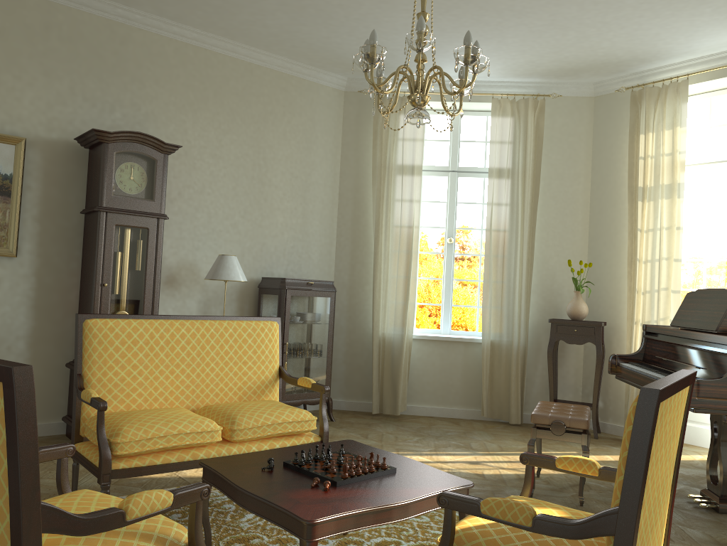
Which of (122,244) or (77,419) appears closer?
(77,419)

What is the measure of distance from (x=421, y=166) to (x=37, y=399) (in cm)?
420

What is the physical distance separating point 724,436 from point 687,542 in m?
0.92

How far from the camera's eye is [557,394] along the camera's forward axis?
6.63 meters

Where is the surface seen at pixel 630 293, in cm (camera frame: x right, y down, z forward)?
(258, 20, 609)

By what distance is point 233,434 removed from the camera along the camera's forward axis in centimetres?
343

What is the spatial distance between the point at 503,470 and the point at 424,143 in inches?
151

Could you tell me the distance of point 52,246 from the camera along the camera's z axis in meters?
5.10

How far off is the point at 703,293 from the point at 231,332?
10.4 feet

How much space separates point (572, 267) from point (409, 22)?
3.05 metres

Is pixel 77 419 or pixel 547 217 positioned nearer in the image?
pixel 77 419

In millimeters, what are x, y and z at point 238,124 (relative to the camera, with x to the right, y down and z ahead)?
(-1223, -1451, 6144)

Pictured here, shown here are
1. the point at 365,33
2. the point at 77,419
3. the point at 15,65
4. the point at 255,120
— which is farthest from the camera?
the point at 255,120

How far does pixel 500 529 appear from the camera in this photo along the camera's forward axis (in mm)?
1980

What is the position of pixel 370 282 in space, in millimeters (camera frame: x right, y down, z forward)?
(74, 104, 6862)

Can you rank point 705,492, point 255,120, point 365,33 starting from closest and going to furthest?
point 705,492
point 365,33
point 255,120

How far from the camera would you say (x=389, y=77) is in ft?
10.2

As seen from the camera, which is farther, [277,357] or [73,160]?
[73,160]

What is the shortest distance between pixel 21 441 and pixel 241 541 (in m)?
2.01

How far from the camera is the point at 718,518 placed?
3927 mm

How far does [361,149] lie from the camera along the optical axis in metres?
6.92

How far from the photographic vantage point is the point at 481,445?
5.54 meters

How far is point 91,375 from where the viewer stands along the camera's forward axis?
11.3 ft
